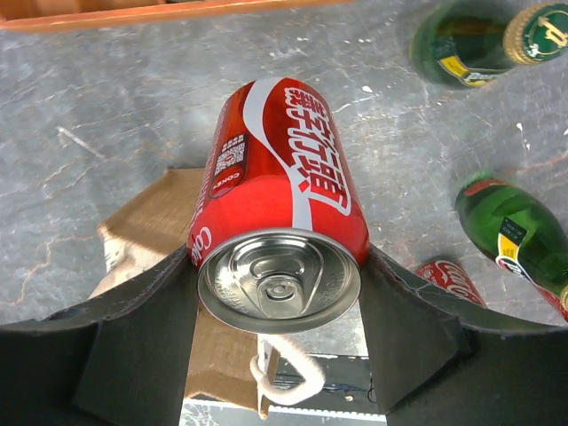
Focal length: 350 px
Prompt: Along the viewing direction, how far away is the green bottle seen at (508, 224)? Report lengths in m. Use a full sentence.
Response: Along the camera's viewing axis, the green bottle seen at (508, 224) is 0.293 m out.

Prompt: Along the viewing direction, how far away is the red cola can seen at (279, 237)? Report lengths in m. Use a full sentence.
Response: Along the camera's viewing axis, the red cola can seen at (279, 237) is 0.104 m out.

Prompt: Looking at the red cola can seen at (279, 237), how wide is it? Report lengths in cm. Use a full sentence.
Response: Edge to edge, the red cola can seen at (279, 237) spans 6.0 cm.

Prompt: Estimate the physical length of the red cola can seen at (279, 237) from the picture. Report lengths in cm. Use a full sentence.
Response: In the real world, the longest dimension of the red cola can seen at (279, 237) is about 11.3 cm.

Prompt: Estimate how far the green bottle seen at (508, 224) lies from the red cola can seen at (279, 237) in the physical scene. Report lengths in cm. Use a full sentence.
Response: The distance from the red cola can seen at (279, 237) to the green bottle seen at (508, 224) is 27.0 cm.

